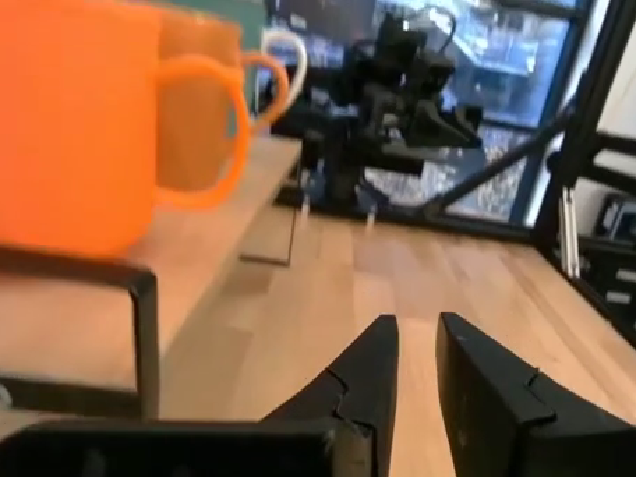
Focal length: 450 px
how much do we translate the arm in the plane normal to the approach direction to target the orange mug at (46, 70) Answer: 10.8 centimetres to the left, then 6.2 centimetres up.
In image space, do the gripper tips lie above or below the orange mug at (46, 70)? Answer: Below.
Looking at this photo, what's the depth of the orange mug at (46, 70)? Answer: Around 13.1 centimetres.
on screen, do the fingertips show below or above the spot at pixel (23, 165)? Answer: Below.
